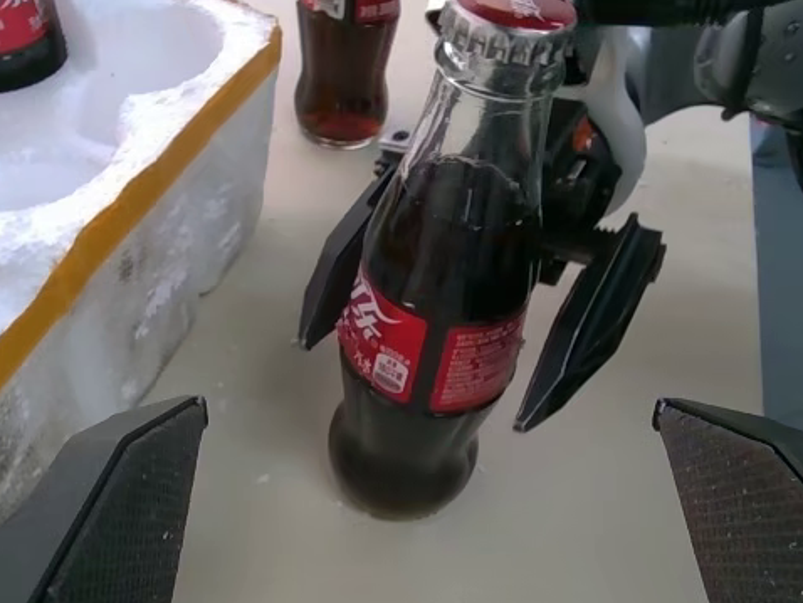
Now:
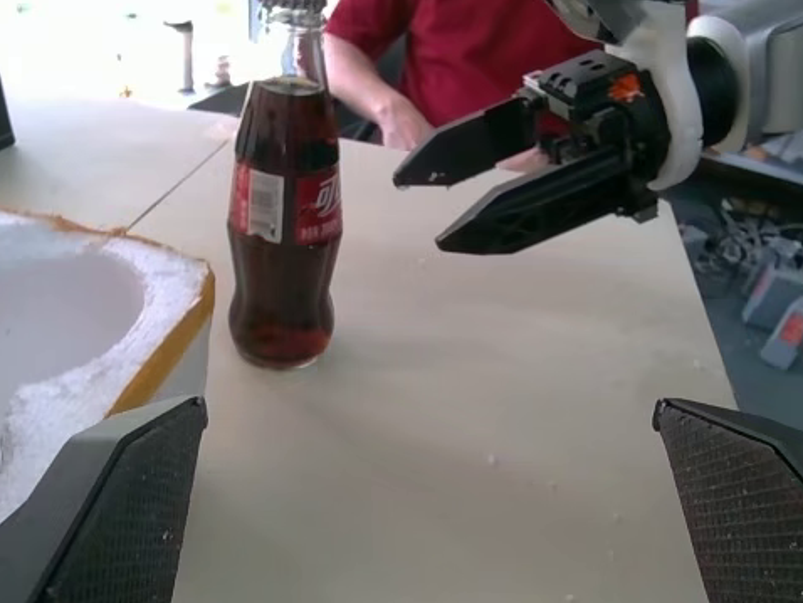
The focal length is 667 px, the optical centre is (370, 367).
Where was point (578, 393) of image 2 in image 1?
hidden
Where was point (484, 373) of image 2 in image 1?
hidden
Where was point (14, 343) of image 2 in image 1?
[118, 80]
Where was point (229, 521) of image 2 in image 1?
[285, 256]
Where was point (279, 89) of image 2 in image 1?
out of view
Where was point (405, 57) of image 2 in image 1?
out of view
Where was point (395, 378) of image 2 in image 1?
hidden
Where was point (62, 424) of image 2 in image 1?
[161, 121]
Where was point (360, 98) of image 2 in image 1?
out of view
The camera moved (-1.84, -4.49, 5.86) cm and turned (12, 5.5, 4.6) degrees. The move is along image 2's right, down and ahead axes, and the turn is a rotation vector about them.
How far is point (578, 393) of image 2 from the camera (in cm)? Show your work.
In image 1: hidden, so can't triangulate
Estimated depth: about 36.9 cm
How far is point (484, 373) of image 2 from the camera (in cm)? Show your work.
In image 1: hidden, so can't triangulate
Estimated depth: about 37.3 cm
